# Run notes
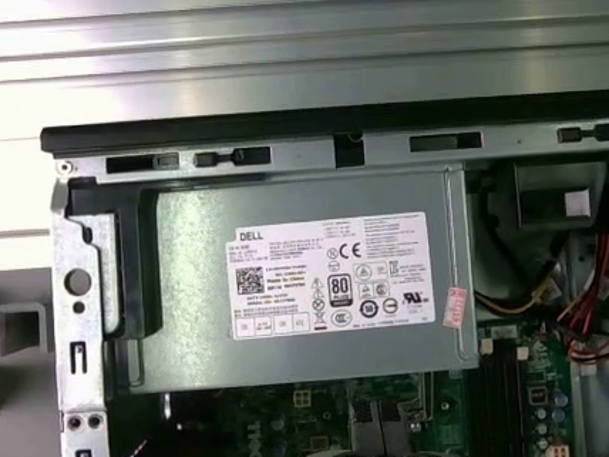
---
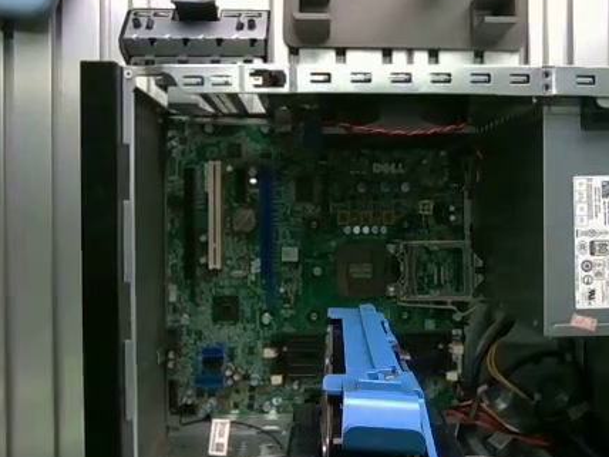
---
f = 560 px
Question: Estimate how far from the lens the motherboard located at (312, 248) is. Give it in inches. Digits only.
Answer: 18.1

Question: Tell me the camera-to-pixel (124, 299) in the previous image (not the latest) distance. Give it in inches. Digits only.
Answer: 8.2

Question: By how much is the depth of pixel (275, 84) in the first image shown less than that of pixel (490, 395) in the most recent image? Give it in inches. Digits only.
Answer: 3.5

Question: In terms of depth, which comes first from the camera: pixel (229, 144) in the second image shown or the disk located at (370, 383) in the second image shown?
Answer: disk located at (370, 383) in the second image shown

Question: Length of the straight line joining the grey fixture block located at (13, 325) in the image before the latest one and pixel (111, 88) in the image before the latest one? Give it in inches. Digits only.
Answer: 6.4

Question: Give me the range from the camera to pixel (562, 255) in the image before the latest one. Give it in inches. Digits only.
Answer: 14.1

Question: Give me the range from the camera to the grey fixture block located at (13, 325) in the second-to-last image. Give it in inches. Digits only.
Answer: 13.5

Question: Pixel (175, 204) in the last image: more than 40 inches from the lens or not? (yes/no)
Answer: no

